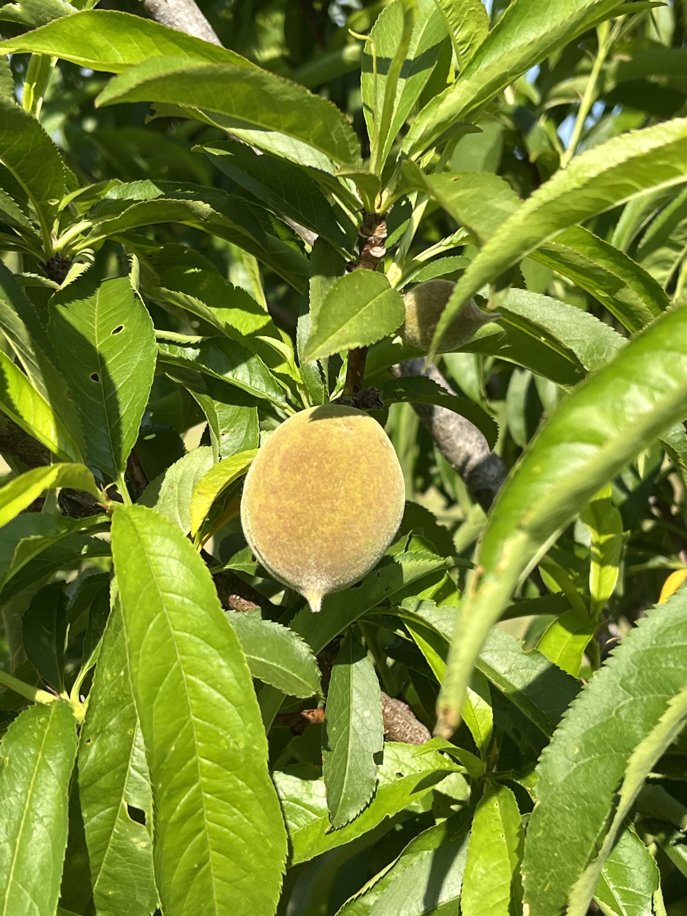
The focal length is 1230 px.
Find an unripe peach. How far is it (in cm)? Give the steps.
Location: (323, 499)
Opposite edges: (298, 591), (347, 408)
Span in pixels = √((347 − 298)² + (591 − 408)²) = 189 px
Real span ≈ 5.1 cm
Distance from the camera = focal length × real span / span in pixels = 1230 × 5.1 / 189 = 33.2 cm
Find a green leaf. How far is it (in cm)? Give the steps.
Location: (239, 100)
Opposite edges: (115, 78), (352, 131)
Span in pixels = √((352 − 115)² + (131 − 78)²) = 243 px
Real span ≈ 5.8 cm
Distance from the camera = focal length × real span / span in pixels = 1230 × 5.8 / 243 = 29.4 cm
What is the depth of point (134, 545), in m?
0.315
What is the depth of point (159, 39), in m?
0.318
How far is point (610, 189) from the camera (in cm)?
26.1
